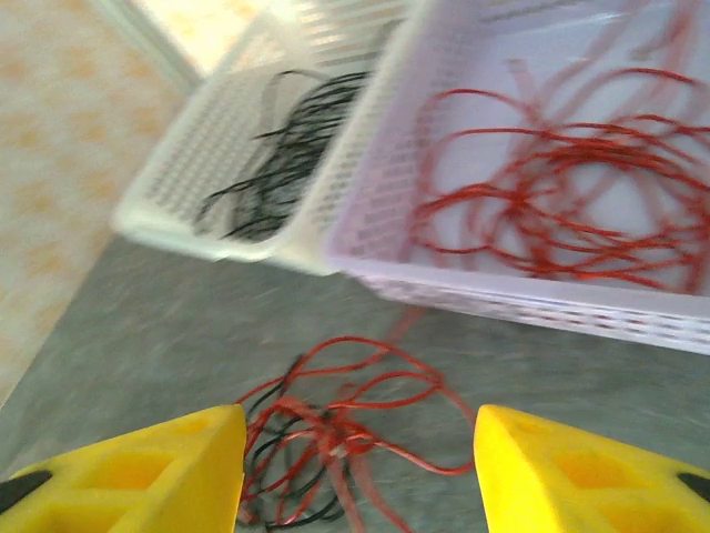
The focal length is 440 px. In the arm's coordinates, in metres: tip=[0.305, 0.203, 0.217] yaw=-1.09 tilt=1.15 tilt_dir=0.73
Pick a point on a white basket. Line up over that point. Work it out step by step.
White basket: pixel (459, 41)
Spot straight below the gripper: (535, 518)
Offset right in the picture ≈ 0.030 m, ignoring height (the point only appears left of the landing spot because of the viewpoint)
Offset up in the picture ≈ 0.396 m
Picture right, in the arm's axes = (cos(yaw), sin(yaw)) = (cos(-1.09), sin(-1.09)) = (0.462, -0.887)
Picture up, in the arm's axes = (-sin(yaw), cos(yaw)) = (0.887, 0.462)
Move = offset right × picture right + offset up × picture up = 0.030 × (0.462, -0.887) + 0.396 × (0.887, 0.462) = (0.365, 0.156) m
New position = tip + move = (0.305, 0.203) + (0.365, 0.156) = (0.670, 0.359) m
Length of the move = √(0.365² + 0.156²) = 0.397 m
Already lined up (within 0.02 m)? 0.397 ≥ 0.02, so no
